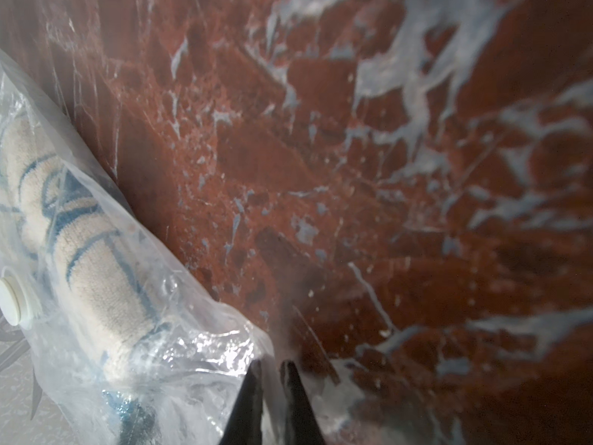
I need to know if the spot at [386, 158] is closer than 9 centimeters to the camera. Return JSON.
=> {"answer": true}
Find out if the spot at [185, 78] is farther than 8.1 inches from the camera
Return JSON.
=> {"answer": false}
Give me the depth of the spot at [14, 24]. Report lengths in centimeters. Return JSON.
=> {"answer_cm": 18.1}
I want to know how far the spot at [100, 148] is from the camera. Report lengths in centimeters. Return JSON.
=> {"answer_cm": 15.1}
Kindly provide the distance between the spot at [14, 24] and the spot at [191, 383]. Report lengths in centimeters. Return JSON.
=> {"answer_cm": 28.6}
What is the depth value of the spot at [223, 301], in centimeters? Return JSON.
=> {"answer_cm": 11.7}
